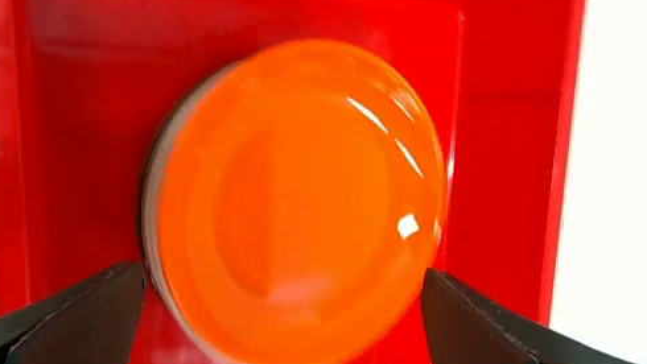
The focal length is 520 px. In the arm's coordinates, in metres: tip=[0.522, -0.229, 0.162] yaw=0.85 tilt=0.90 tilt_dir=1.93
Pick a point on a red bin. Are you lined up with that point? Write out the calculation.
Red bin: at (498, 96)
Spot straight below the gripper: (191, 240)
Offset right in the picture ≈ 0.202 m
Offset up in the picture ≈ 0.073 m
Picture right, in the arm's axes = (cos(yaw), sin(yaw)) = (cos(0.85), sin(0.85)) = (0.660, 0.751)
Picture up, in the arm's axes = (-sin(yaw), cos(yaw)) = (-0.751, 0.660)
Move = offset right × picture right + offset up × picture up = 0.202 × (0.660, 0.751) + 0.073 × (-0.751, 0.660) = (0.078, 0.200) m
New position = tip + move = (0.522, -0.229) + (0.078, 0.200) = (0.600, -0.029) m
Length of the move = √(0.078² + 0.200²) = 0.215 m
Lined up (within 0.02 m)? 0.215 ≥ 0.02, so no
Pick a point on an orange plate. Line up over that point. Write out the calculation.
Orange plate: at (300, 209)
Spot straight below the gripper: (191, 240)
Offset right in the picture ≈ 0.055 m
Offset up in the picture ≈ 0.010 m
Picture right, in the arm's axes = (cos(yaw), sin(yaw)) = (cos(0.85), sin(0.85)) = (0.660, 0.751)
Picture up, in the arm's axes = (-sin(yaw), cos(yaw)) = (-0.751, 0.660)
Move = offset right × picture right + offset up × picture up = 0.055 × (0.660, 0.751) + 0.010 × (-0.751, 0.660) = (0.029, 0.048) m
New position = tip + move = (0.522, -0.229) + (0.029, 0.048) = (0.551, -0.181) m
Length of the move = √(0.029² + 0.048²) = 0.056 m
Lined up already (within 0.02 m)? 0.056 ≥ 0.02, so no
